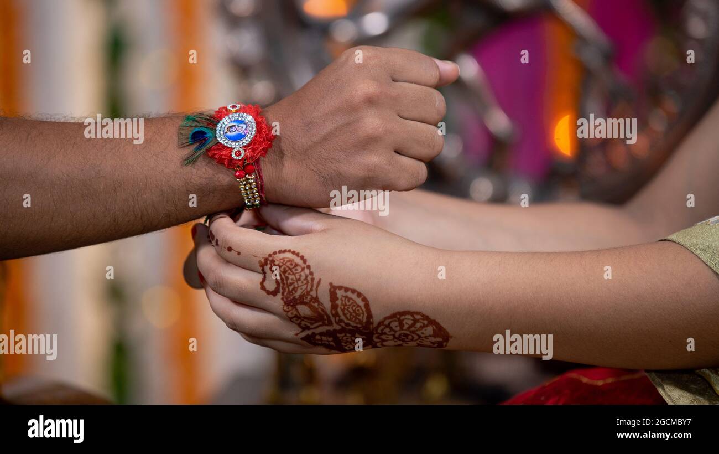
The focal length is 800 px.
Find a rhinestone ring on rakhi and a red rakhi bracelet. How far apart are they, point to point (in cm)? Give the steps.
Rhinestone ring on rakhi: pixel (236, 132), depth ≈ 43.8 cm
Red rakhi bracelet: pixel (232, 144), depth ≈ 43.9 cm
Offset across the image ≈ 0.7 cm
Depth offset = 43.9 − 43.8 = 0.1 cm
Total distance = √(offset across the image² + depth offset²) = √(0.7² + 0.1²) = 0.7 cm
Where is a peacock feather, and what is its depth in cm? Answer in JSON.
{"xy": [197, 134], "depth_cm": 44.5}
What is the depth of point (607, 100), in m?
0.636
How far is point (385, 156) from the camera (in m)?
0.440
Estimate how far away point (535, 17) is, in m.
0.639
